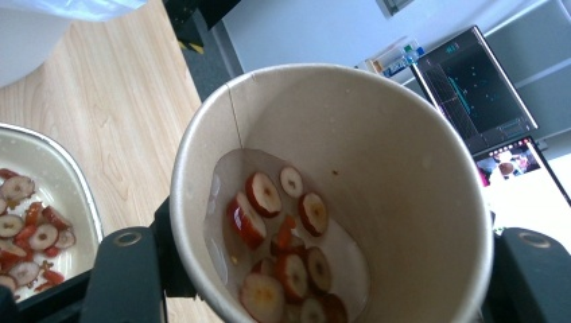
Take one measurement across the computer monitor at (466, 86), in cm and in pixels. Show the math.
Physical size ≈ 56.9 cm
Opposite edges: (441, 44), (500, 142)
Size in the image = √((500 − 441)² + (142 − 44)²) = 114 px
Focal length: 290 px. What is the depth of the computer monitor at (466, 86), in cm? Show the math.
Depth = focal length × physical size ÷ size in the image = 290 × 56.9 ÷ 114 = 144.7 cm
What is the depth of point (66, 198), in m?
0.20
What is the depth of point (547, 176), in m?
1.30
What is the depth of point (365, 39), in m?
1.35
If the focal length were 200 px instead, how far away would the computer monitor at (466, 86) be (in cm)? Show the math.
Depth = focal length × physical size ÷ size in the image = 200 × 56.9 ÷ 114 = 99.8 cm
